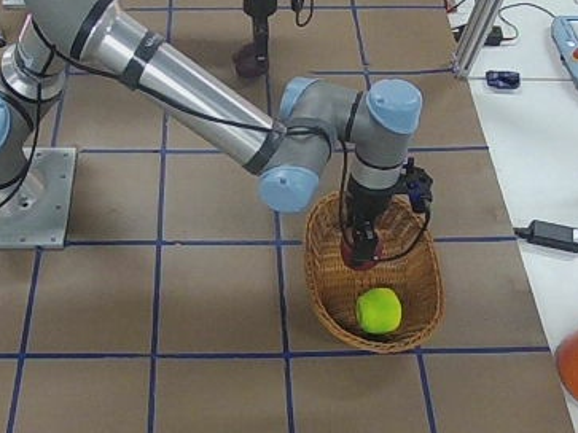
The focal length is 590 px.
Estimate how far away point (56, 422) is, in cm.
100.7
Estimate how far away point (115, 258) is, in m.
1.167
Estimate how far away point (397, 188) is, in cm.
91.7
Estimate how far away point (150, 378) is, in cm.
104.4
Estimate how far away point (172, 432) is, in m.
0.997
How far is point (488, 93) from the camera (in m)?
1.494
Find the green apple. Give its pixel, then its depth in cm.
(379, 309), 100.5 cm
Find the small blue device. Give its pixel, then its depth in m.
(494, 78), 1.494 m
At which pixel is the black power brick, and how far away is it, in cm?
(538, 231), 126.4 cm
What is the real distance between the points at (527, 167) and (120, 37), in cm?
106.5
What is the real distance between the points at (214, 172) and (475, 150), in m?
0.580
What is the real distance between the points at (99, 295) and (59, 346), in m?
0.121
